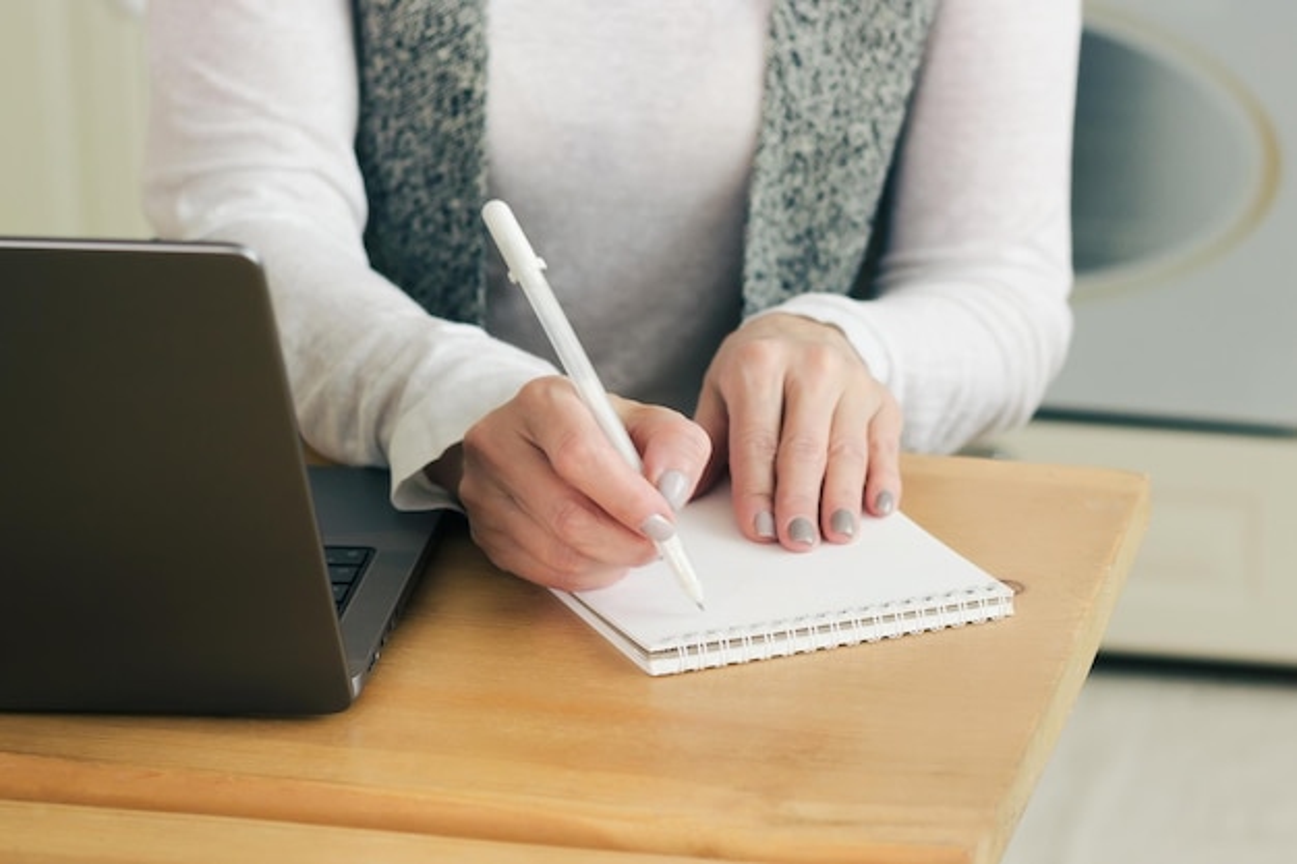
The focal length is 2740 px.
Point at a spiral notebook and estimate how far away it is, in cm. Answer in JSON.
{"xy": [788, 593], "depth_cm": 84.0}
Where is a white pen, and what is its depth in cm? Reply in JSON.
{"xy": [574, 359], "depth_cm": 85.3}
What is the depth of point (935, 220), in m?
1.153
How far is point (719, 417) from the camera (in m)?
0.928
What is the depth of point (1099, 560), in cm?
89.0
